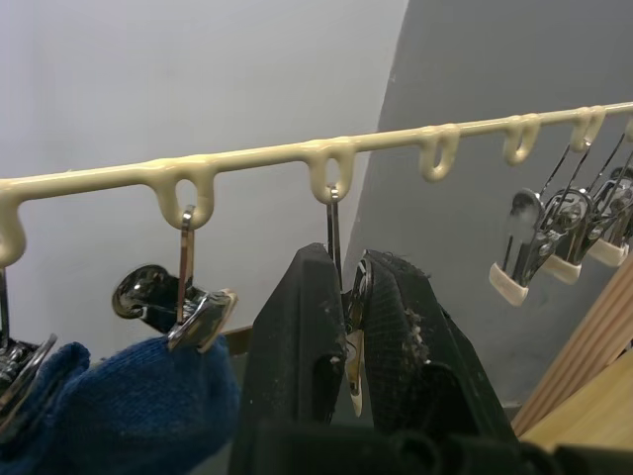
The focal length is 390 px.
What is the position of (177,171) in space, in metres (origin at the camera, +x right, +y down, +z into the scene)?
(-0.036, -0.016, 0.100)

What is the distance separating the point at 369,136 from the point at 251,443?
0.278ft

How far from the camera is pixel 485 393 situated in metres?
0.063

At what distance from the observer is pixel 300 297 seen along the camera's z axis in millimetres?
74

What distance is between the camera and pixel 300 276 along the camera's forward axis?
81mm

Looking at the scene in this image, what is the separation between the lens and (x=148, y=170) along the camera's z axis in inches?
3.82

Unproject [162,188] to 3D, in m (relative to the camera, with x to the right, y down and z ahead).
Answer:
(-0.039, -0.011, 0.099)

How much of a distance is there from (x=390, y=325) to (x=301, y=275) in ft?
0.067

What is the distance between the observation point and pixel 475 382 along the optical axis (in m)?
0.063

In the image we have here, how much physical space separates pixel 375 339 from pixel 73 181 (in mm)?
78

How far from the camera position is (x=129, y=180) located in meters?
0.096

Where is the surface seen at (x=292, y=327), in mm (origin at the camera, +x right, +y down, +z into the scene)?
(-4, 16, 68)

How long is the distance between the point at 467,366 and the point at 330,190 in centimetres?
6.3

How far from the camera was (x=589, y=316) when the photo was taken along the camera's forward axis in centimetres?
47.1

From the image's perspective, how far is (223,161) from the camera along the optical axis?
10.5cm

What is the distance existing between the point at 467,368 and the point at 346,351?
2.0cm

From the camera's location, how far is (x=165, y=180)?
0.323ft
